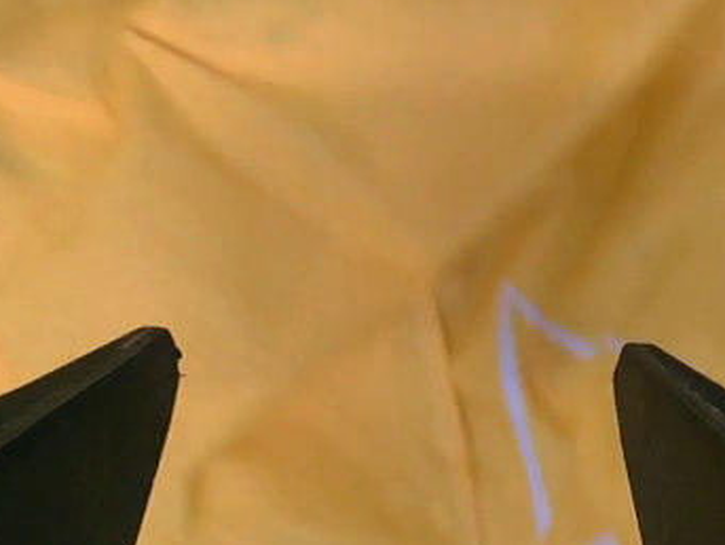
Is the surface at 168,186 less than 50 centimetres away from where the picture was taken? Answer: Yes
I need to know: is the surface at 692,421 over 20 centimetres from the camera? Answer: No
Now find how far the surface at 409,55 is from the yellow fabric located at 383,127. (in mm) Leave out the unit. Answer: 26
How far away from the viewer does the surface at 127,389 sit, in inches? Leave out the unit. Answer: 5.2
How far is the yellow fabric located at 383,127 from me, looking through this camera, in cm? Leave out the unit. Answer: 28.5
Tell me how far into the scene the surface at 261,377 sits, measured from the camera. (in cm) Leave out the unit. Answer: 30.6
